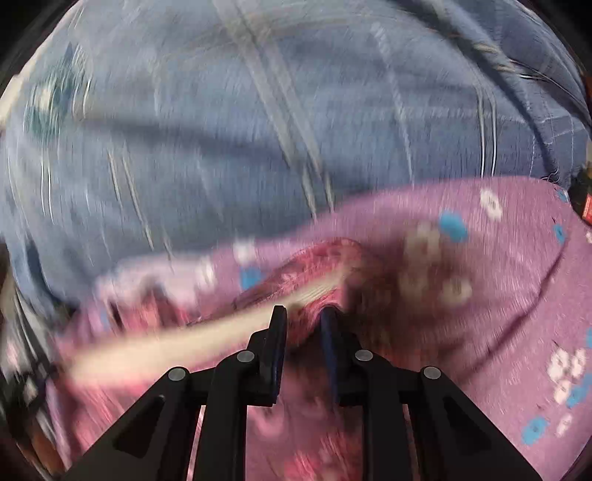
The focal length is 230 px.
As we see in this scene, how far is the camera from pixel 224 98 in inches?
4.97

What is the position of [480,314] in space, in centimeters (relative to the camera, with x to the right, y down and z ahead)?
(11.6, 3.9, 10.9)

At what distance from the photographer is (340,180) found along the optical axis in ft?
0.53

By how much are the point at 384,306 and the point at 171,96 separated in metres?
0.21

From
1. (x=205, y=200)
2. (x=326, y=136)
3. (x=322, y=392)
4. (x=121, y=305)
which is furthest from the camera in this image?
(x=121, y=305)

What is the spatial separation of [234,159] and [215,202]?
4.0 centimetres

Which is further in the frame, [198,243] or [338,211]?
[198,243]

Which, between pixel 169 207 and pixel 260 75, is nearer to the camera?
pixel 260 75

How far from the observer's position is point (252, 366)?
0.07 metres

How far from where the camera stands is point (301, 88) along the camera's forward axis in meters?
0.12

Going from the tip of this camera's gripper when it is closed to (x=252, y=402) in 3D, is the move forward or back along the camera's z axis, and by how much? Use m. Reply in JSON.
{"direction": "back", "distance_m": 0.063}

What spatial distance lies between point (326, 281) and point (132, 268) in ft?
0.73

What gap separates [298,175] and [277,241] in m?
0.05

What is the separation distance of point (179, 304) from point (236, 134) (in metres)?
0.15

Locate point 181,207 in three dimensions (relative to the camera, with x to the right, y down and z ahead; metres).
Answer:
(-0.103, -0.039, 0.173)

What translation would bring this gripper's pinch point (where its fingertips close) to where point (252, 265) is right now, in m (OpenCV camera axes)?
(-0.037, -0.028, 0.037)

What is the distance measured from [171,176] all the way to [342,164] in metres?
0.14

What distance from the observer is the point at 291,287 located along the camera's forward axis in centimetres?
12.3

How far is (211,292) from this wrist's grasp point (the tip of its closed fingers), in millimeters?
88

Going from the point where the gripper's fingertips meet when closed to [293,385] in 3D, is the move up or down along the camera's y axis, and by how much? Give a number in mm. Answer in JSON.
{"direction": "down", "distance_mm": 36}

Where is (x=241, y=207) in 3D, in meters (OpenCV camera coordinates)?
(-0.048, -0.037, 0.176)

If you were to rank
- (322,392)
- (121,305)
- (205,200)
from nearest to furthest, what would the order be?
(322,392), (205,200), (121,305)

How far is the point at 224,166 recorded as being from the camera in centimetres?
15.6

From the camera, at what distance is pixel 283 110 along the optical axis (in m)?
0.13

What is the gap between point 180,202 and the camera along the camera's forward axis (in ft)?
0.56

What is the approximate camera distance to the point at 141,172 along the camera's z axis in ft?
0.50
